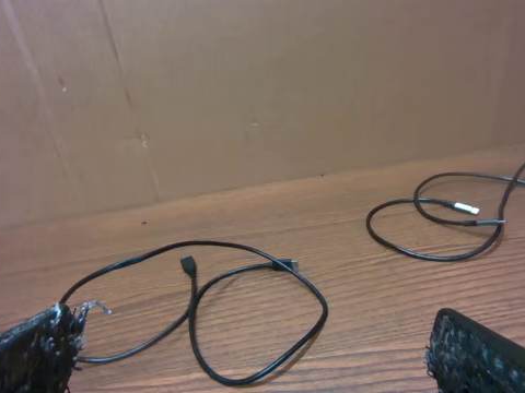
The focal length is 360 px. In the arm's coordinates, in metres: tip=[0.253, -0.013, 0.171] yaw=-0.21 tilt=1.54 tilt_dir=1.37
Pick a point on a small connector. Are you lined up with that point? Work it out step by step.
Small connector: at (289, 262)
Going straight down, the gripper lands: below the image
Error right in the image ≈ 0.002 m
Error up in the image ≈ 0.263 m
Image right, in the arm's axes = (cos(yaw), sin(yaw)) = (cos(-0.21), sin(-0.21)) = (0.978, -0.208)
Image up, in the arm's axes = (-sin(yaw), cos(yaw)) = (0.208, 0.978)
Move = error right × image right + error up × image up = 0.002 × (0.978, -0.208) + 0.263 × (0.208, 0.978) = (0.057, 0.257) m
Target = tip + move = (0.253, -0.013) + (0.057, 0.257) = (0.310, 0.244) m
Length of the move = √(0.057² + 0.257²) = 0.263 m
Lined up (within 0.02 m)? 0.263 ≥ 0.02, so no
